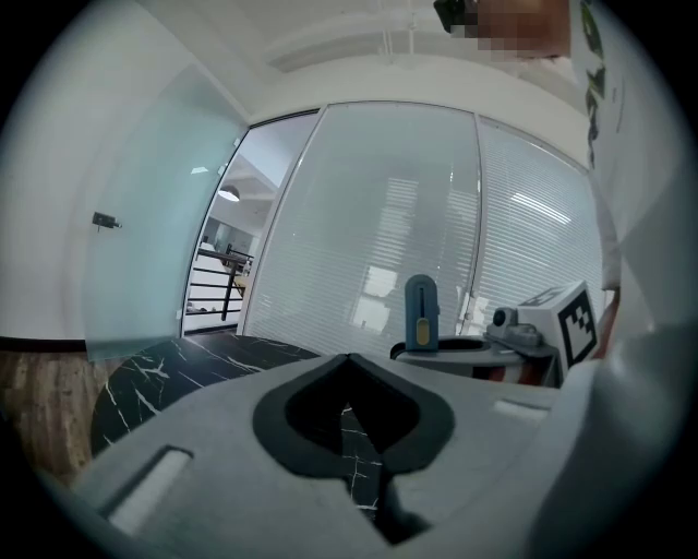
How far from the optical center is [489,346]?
0.386ft

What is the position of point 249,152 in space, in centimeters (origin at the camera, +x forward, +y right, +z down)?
(158.8, -123.0, -156.0)

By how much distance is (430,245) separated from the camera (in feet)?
2.337

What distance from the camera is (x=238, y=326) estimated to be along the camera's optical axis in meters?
0.898

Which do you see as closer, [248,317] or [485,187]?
[485,187]

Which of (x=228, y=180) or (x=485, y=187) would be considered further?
(x=228, y=180)

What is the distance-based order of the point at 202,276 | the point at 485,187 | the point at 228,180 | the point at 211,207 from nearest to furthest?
the point at 485,187
the point at 211,207
the point at 202,276
the point at 228,180

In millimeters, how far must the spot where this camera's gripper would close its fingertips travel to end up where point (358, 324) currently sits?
662

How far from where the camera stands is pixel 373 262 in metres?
0.767

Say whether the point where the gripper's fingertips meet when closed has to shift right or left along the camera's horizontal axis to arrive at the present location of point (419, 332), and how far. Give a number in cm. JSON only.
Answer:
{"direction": "right", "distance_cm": 5.5}

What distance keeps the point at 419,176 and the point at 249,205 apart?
3466 mm

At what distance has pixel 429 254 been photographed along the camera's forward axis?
0.710 metres

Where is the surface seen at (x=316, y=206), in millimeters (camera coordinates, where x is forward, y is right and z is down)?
(879, -173, -394)

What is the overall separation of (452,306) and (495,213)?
54.2 cm

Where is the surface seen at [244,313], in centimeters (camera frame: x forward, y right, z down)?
(89.7, -62.5, 22.7)

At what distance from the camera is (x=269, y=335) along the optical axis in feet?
2.789

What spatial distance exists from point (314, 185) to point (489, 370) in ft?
3.503

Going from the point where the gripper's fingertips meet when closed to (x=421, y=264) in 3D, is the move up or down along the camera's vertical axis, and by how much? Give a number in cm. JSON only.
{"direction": "up", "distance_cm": 10.8}

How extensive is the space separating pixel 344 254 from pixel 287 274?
13.10 inches

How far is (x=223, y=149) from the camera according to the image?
1145 mm

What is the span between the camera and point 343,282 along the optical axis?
79.1cm

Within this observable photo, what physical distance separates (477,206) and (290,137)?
6.035 ft

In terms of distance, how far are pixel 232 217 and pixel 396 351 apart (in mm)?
4090

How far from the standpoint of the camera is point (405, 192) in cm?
76.8

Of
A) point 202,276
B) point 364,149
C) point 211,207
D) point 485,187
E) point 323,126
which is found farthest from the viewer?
point 202,276

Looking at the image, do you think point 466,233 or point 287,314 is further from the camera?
point 287,314

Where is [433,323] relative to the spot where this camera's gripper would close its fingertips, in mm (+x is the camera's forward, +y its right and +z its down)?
(24, 68, -12)
